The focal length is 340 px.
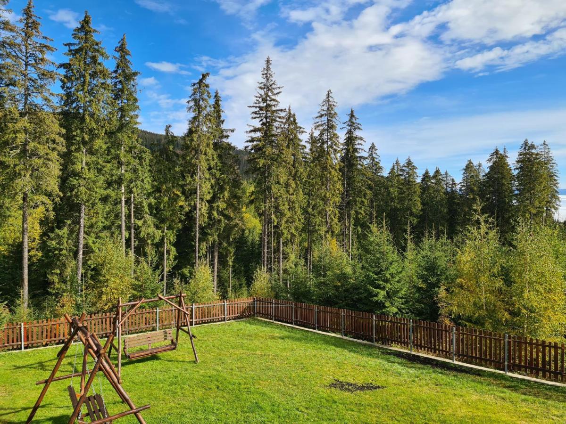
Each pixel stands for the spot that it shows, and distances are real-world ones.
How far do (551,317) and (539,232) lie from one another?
424 centimetres

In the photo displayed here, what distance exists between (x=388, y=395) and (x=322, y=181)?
2567 cm

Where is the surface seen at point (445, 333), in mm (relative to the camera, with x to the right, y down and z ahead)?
(6232, 4690, 13148)

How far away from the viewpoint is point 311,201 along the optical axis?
3862cm

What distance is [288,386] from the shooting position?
9.97 m

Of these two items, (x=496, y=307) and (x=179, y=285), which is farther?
(x=179, y=285)

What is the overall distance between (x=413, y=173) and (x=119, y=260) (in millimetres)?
47846

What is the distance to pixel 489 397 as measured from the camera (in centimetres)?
928

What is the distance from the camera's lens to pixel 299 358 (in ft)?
41.5

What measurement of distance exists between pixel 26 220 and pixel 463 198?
53.9 metres

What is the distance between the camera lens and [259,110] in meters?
29.5

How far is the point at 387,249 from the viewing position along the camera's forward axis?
17.2m

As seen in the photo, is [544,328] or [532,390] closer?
[532,390]

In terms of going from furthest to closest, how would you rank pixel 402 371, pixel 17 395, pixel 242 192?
pixel 242 192 → pixel 402 371 → pixel 17 395

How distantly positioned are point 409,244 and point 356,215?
2259cm

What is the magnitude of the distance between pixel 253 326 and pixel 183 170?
1614cm

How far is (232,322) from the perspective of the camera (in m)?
19.4

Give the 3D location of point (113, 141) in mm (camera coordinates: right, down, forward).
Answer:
(-12052, -5012, 24297)

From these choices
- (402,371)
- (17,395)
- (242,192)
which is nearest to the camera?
(17,395)

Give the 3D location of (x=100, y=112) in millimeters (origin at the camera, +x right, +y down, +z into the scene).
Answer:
(-12056, -6580, 22547)

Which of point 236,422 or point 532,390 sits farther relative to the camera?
point 532,390

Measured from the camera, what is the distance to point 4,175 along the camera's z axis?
1873cm

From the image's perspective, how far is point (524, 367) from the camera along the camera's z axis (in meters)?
11.2
